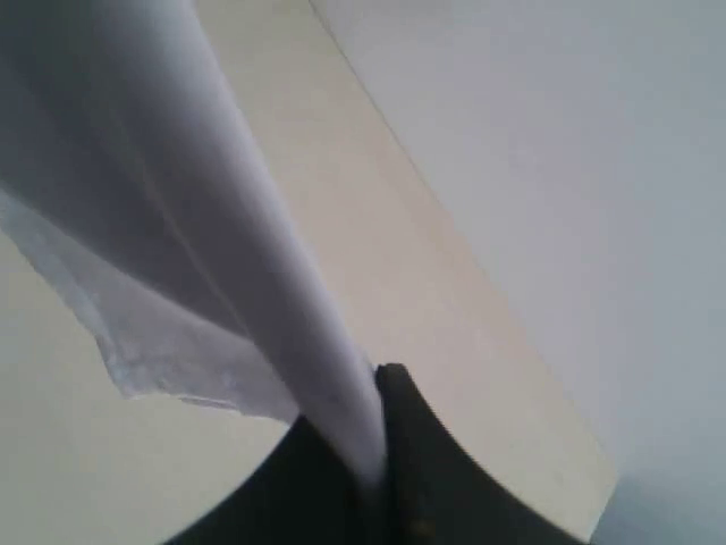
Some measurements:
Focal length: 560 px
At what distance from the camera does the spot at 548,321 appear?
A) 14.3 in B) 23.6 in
B) 23.6 in
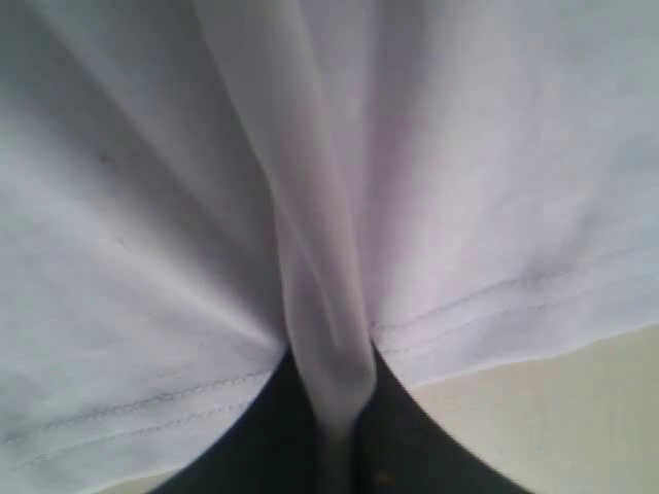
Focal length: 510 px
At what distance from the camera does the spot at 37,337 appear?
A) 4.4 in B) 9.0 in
A) 4.4 in
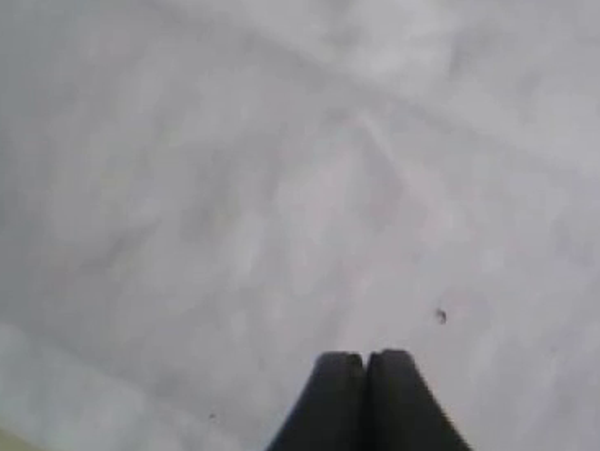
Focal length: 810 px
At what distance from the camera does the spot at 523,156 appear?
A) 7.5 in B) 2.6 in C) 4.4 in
A) 7.5 in
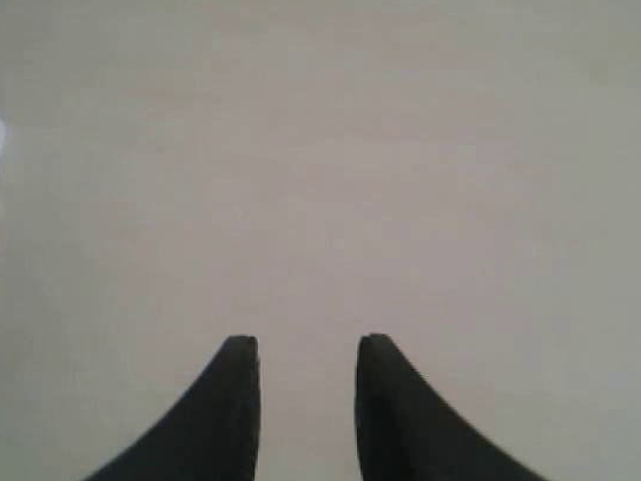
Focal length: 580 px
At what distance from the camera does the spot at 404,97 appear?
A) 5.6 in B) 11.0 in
B) 11.0 in
